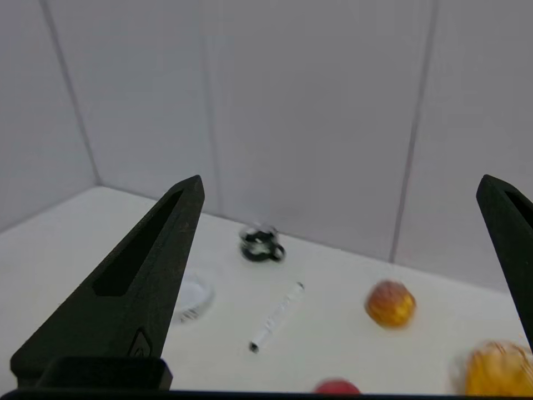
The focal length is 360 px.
Q1. Sweeping your gaze from the left side of the picture, which of the cup at (x=261, y=244) or the pastry at (x=391, y=304) would you notice later?
A1. the pastry

Q2. To find the basket at (x=497, y=369) in a copy of this photo flipped top-to-bottom, should you look on the left or right?
A2. right

Q3. If a pan meant to centre the pastry at (x=391, y=304) went the wrong way, which edge of the view would the pastry at (x=391, y=304) drift toward, left or right?
A3. right

